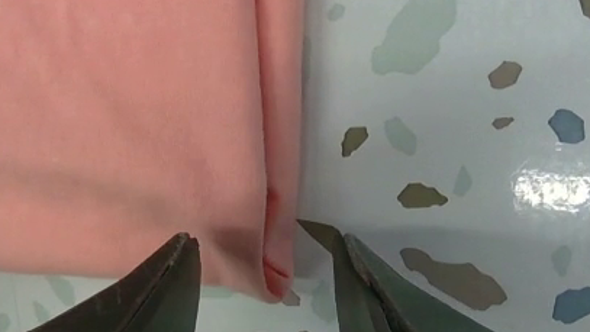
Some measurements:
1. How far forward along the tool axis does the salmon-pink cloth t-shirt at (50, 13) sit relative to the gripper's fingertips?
Approximately 7.1 centimeters
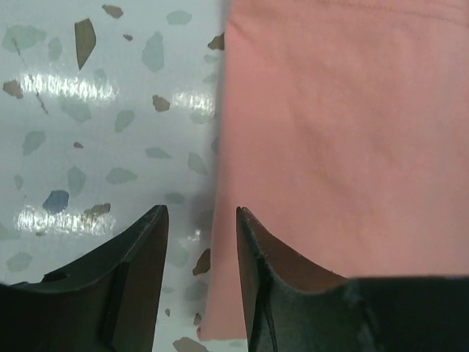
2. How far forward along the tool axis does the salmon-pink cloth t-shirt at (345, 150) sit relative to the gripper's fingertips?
Approximately 5.2 centimeters
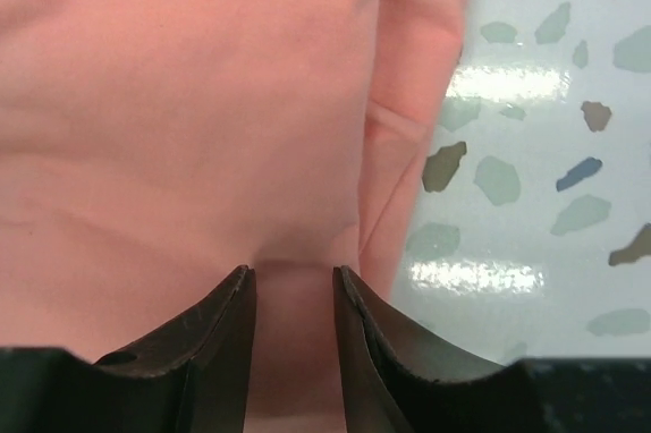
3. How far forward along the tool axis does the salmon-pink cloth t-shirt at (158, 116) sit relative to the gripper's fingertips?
Approximately 3.7 centimeters
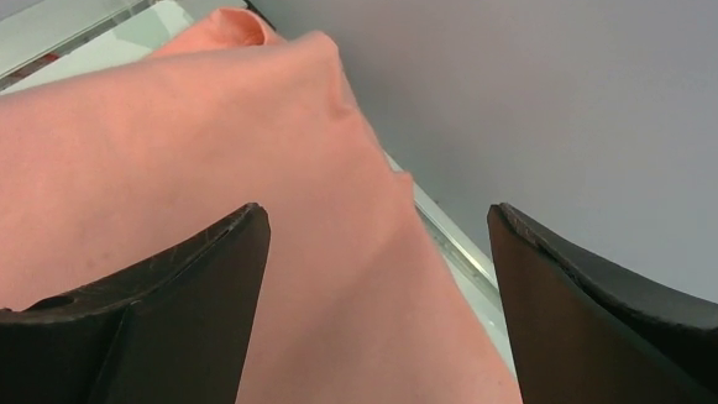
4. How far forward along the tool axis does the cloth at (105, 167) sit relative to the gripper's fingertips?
Approximately 1.4 centimeters
